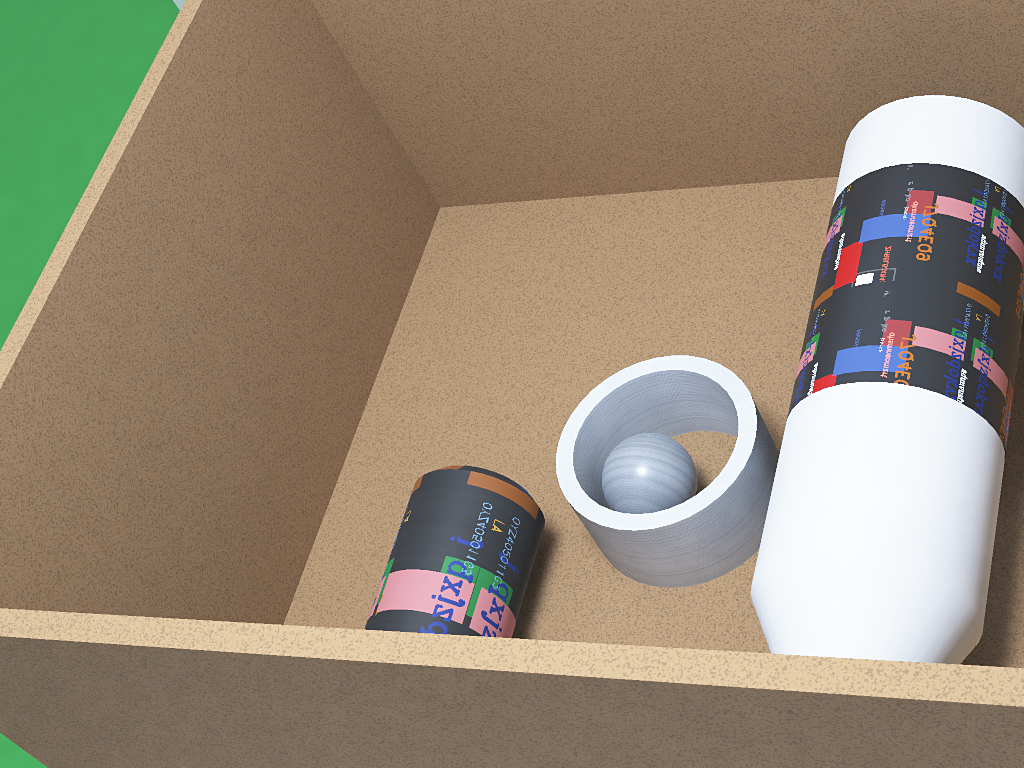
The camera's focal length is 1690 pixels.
Q: Find the real distance, not the image one, between pixel column 665, row 156 and the ball located at column 648, row 475. Give it in meters. Just the number.
A: 0.211
Q: Could you estimate how far pixel column 968, row 509 is from the camera in meters? Just the number.
A: 0.632
Q: What is the distance between the camera and the ball located at column 648, row 475 in meters? Just the number.
A: 0.734
Q: Work out how far pixel column 665, row 156 is from the camera's viewpoint. Give it in meters. Just the number.
A: 0.873
Q: What depth would a depth sensor at the camera report for pixel column 900, row 587 in meters? Just the number.
A: 0.608
Q: Distance from camera to pixel column 717, row 688: does it exceed 0.21 m?
A: yes
Q: Which is more close to camera, pixel column 728, row 735 or pixel column 370, row 511?
A: pixel column 728, row 735
